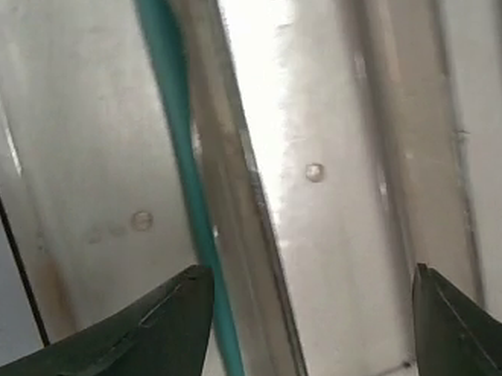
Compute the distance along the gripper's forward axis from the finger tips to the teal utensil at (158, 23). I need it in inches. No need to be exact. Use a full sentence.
Moving straight along its axis, the tool tip reaches the level of the teal utensil at (158, 23) after 5 in.
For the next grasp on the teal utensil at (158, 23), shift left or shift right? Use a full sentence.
For alignment with the teal utensil at (158, 23), the direction of travel is left.
